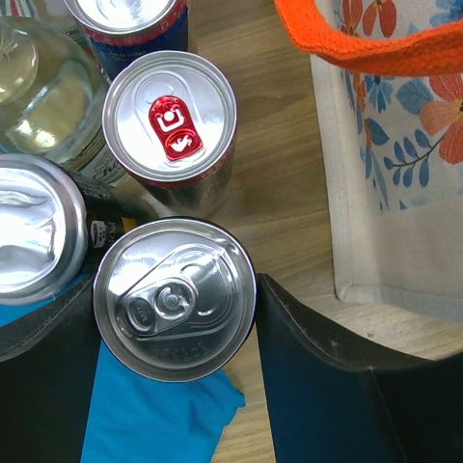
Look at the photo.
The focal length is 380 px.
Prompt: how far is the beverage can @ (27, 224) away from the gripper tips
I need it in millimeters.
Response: The fingertips are 60 mm from the beverage can @ (27, 224).

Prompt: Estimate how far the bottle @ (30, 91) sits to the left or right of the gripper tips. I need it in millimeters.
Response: 59 mm left, more or less.

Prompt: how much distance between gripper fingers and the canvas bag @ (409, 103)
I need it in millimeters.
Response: Roughly 131 mm.

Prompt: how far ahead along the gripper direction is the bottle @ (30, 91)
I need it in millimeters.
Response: Around 58 mm forward.

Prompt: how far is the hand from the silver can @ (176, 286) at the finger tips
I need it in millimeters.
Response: My estimate: 26 mm.

